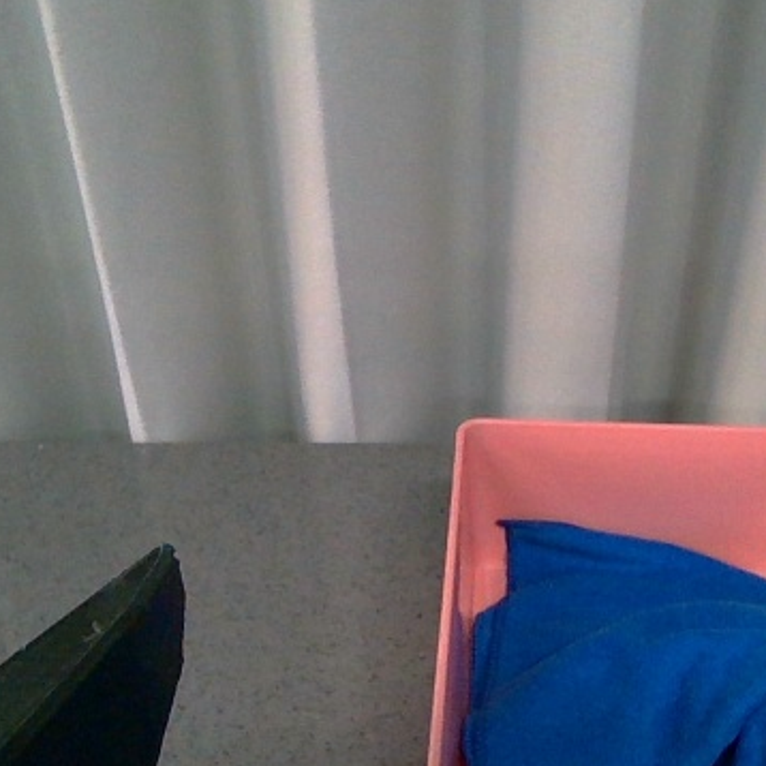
How far apart sideways are the gripper tips and the blue towel seen at <690, 717>, and in what direction in millimetres?
right by 96 mm

How far ahead of the fingertips, in the direction they point, is the blue towel seen at <690, 717> in millimetres?
176 mm

In the eye-in-hand camera, how far vertically is the blue towel seen at <690, 717> from the gripper's approach line in millimetres?
down by 248 mm

